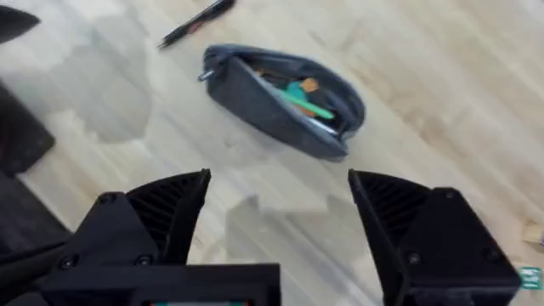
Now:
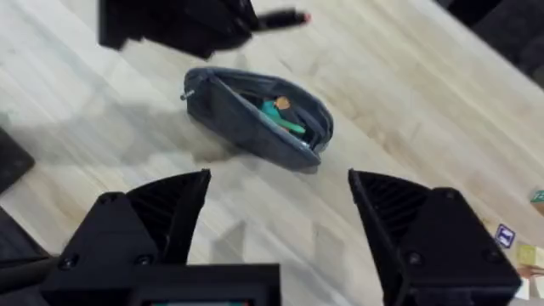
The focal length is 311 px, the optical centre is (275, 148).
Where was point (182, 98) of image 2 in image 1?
[199, 79]
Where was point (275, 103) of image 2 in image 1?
[301, 85]
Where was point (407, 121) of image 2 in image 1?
[451, 106]
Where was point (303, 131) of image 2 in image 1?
[331, 116]
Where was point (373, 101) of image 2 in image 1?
[413, 82]
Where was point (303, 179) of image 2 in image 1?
[327, 168]
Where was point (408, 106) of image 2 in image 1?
[454, 88]
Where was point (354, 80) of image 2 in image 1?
[393, 56]
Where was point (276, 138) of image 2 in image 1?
[301, 126]
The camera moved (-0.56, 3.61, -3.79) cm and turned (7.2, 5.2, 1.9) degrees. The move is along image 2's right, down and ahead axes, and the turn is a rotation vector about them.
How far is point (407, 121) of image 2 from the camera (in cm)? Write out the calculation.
In image 1: (451, 106)
Lens distortion: small
Without the rotation = (451, 106) rotated by (-7.2, -5.2, -1.9) degrees = (413, 141)
Disparity in y = 141 − 121 = 20 px
Pixels from centre = 141 − 148 = -7 px
Depth = (focal length × move down − pixels from centre × move ahead) ÷ disparity = (311 × 3.61 − (-7) × (-3.79)) ÷ 20 = (1122.71 − 26.53) ÷ 20 = 1096.18 ÷ 20 = 54.8 cm
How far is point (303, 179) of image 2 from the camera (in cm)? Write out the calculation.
In image 1: (327, 168)
Lens distortion: small
Without the rotation = (327, 168) rotated by (-7.2, -5.2, -1.9) degrees = (300, 206)
Disparity in y = 206 − 179 = 27 px
Pixels from centre = 206 − 148 = 58 px
Depth = (focal length × move down − pixels from centre × move ahead) ÷ disparity = (311 × 3.61 − 58 × (-3.79)) ÷ 27 = (1122.71 − (-219.82)) ÷ 27 = 1342.53 ÷ 27 = 49.7 cm
